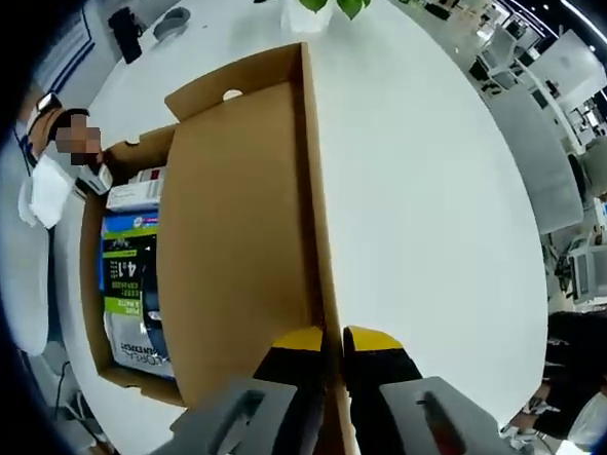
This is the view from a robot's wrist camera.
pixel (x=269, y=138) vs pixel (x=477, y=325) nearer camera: pixel (x=269, y=138)
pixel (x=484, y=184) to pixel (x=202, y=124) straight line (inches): 20.0
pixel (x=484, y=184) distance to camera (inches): 13.1
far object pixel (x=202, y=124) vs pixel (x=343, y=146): pixel (x=343, y=146)
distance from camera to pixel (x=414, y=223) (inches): 11.6
